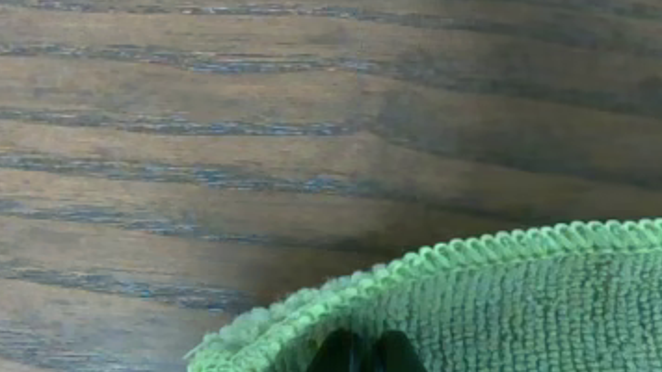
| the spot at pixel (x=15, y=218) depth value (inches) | 4 |
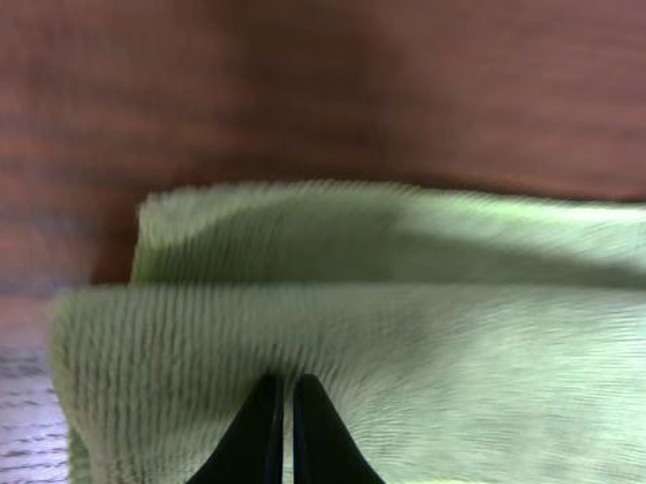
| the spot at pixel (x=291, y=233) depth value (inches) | 4 |
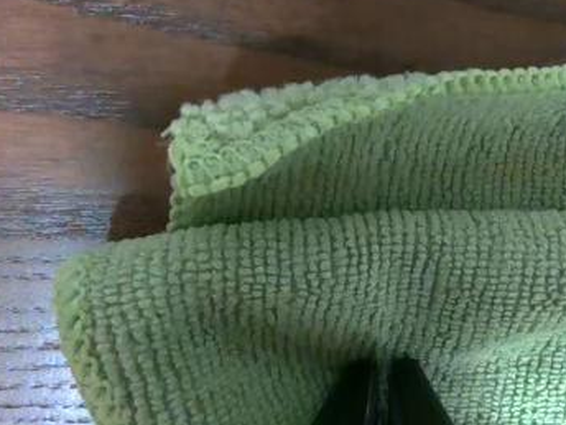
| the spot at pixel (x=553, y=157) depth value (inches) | 3 |
